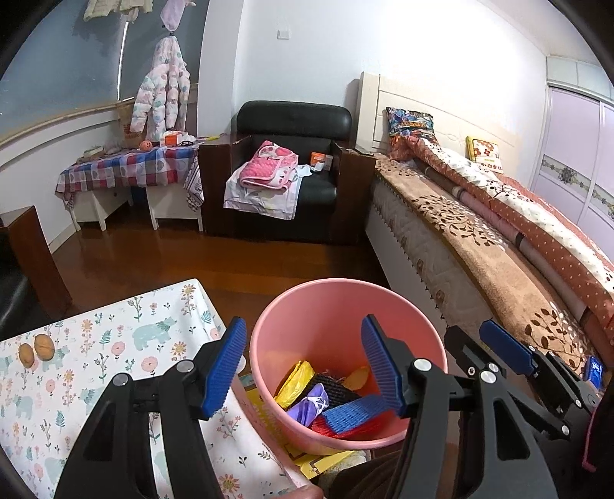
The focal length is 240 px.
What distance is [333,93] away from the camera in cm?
146.4

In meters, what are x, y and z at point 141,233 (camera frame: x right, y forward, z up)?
(-1.124, 1.335, 0.188)

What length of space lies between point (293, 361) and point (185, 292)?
216 mm

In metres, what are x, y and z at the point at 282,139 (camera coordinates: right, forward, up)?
(-0.151, 1.440, 0.812)

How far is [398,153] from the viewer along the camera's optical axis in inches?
52.50

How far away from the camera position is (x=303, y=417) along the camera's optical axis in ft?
0.920

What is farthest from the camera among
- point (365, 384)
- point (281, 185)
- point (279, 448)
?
point (281, 185)

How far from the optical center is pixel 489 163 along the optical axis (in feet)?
4.615

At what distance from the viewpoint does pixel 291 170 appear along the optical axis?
1187 millimetres

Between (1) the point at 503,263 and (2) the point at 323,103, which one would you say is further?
(2) the point at 323,103

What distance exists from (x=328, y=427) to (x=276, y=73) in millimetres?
1994

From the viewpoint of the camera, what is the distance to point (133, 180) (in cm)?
109.3

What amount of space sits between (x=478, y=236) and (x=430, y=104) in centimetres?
144.9

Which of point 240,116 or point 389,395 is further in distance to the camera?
point 240,116

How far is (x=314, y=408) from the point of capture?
0.299 metres

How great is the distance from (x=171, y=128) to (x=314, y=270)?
1349mm

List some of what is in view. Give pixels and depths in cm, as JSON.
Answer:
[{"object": "black leather armchair", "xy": [294, 123], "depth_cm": 142.5}, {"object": "brown leaf-patterned blanket", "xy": [480, 246], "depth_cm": 52.7}, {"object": "round pink plastic bin", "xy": [347, 307], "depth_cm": 34.3}, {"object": "pink folded cloth", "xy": [269, 165], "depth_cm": 115.8}]

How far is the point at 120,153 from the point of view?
1126mm
